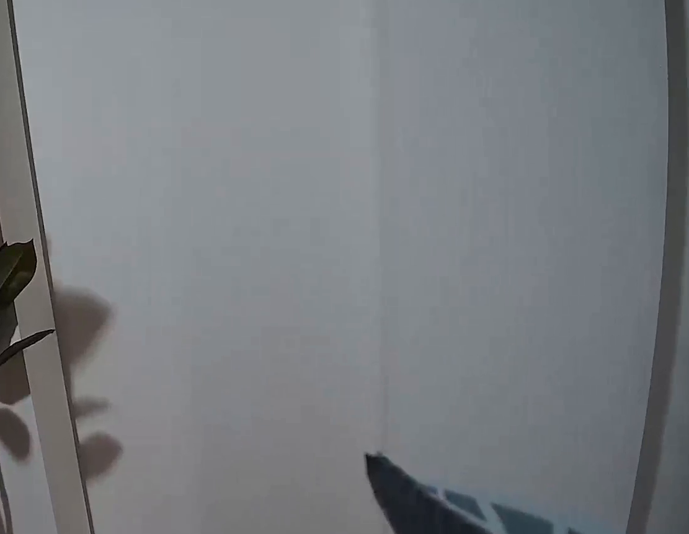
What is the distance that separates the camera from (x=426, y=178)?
1.164 metres

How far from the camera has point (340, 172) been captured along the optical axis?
134.4 centimetres

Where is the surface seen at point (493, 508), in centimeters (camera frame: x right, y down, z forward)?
(2.3, 3.6, 9.3)

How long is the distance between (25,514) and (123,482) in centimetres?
27.9

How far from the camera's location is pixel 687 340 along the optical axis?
1.454 meters

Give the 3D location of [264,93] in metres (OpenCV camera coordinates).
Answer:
(-0.156, -0.371, 1.301)

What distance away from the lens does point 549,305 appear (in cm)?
122.4

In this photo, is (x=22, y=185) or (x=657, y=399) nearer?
(x=22, y=185)

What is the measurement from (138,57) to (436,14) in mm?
619

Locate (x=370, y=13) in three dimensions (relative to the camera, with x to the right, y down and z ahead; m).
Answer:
(0.065, -0.517, 1.277)

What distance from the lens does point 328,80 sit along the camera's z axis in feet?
4.271

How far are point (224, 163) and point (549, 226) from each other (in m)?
0.659

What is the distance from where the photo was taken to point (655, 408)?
148.5 centimetres

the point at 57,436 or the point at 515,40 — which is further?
the point at 57,436

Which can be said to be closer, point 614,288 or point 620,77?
point 620,77

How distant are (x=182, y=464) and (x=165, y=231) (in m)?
0.611

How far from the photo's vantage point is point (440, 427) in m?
1.267

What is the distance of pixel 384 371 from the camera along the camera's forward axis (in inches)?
54.15

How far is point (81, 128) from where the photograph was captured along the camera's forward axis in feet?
4.245

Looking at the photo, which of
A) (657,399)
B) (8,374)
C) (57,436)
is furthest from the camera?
(657,399)

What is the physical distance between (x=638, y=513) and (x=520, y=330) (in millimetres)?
699

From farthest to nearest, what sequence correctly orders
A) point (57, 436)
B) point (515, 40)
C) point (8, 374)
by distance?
1. point (57, 436)
2. point (8, 374)
3. point (515, 40)

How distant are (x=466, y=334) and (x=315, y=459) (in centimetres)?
52.3
